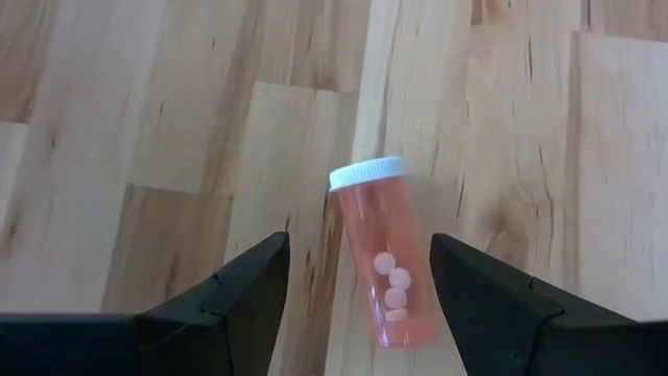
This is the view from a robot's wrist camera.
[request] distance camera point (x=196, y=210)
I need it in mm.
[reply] Around 133 millimetres.
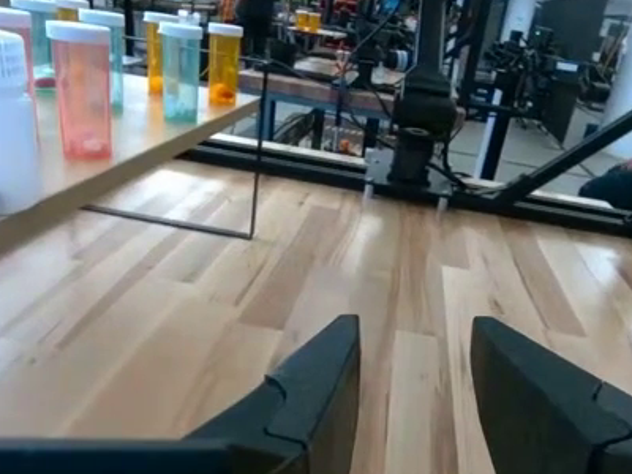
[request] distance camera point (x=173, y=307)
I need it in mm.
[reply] Around 415 millimetres.
